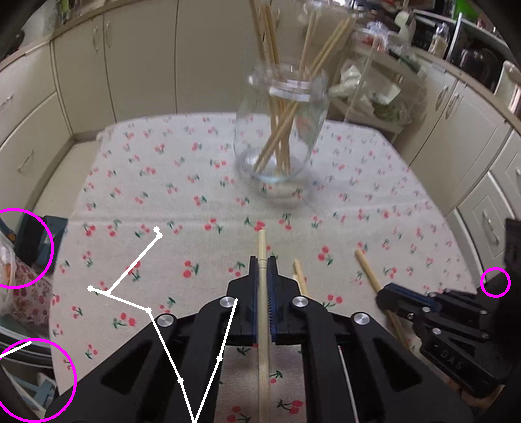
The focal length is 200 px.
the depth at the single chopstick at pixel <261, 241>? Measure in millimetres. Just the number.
147

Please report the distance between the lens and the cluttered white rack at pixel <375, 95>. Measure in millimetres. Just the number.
586

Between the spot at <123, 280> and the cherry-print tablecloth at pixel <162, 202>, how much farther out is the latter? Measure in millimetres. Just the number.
52

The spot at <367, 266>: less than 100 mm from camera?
no

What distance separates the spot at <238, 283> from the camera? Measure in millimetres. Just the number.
97

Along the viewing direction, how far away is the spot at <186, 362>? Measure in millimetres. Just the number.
47

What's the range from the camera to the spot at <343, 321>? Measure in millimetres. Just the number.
72

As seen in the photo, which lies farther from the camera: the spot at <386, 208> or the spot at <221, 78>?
spot at <221, 78>

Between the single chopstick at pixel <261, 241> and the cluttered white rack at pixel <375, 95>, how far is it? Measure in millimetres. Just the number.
789

